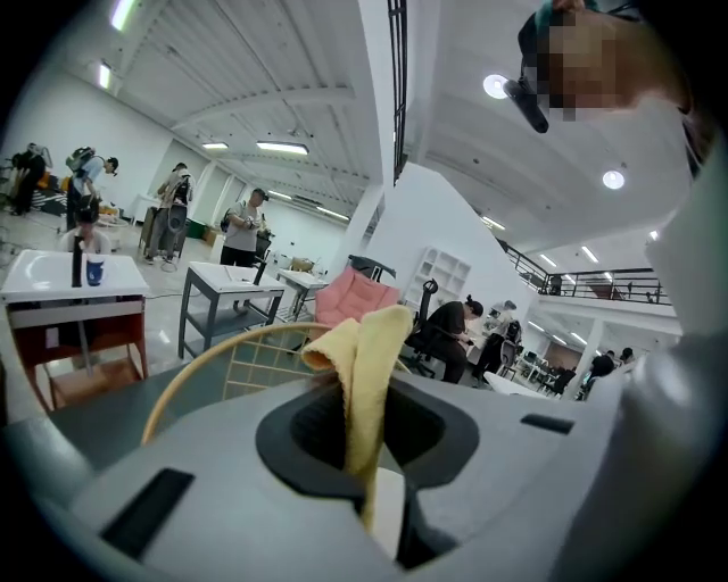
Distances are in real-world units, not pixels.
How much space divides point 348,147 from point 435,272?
2780 mm

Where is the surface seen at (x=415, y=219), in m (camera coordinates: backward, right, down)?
(-3.483, 1.166, -1.468)

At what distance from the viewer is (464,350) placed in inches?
66.22

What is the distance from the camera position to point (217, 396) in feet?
2.077

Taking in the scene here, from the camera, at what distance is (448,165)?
5502 millimetres

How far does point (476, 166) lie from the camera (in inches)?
188.64

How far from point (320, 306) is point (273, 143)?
3013 mm

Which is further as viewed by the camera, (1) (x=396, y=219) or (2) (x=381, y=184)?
(1) (x=396, y=219)

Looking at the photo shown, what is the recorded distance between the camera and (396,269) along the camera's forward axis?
350.6 cm

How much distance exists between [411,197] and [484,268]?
2.261m

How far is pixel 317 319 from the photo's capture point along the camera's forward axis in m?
1.248

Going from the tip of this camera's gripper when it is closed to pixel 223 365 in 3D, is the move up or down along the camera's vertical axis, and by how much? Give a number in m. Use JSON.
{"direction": "down", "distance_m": 0.432}

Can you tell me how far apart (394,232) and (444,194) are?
151.4 cm

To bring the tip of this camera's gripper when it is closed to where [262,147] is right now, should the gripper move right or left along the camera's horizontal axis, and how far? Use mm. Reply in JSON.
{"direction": "left", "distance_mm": 1856}

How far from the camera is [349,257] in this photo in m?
2.298

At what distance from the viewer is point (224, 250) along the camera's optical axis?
2.072 meters

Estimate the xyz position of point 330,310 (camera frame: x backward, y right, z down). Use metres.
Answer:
(-1.403, -0.263, 0.196)

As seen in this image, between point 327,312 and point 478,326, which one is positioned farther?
point 478,326

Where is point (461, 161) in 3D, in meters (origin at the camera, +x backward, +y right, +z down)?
(-4.976, 3.677, -4.661)

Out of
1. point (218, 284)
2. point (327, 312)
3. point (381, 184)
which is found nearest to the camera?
point (218, 284)

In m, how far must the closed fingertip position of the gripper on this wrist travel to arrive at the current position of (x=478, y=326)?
4.106

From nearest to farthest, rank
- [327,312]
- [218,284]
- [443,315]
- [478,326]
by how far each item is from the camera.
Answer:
1. [218,284]
2. [327,312]
3. [443,315]
4. [478,326]

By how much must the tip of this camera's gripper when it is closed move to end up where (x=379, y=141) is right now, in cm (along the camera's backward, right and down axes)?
(-155.9, 19.9, -179.5)

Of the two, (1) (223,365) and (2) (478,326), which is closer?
(1) (223,365)

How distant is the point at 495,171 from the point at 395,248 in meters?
5.314

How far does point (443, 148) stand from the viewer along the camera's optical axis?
4.776 metres

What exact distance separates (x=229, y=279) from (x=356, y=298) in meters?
1.133
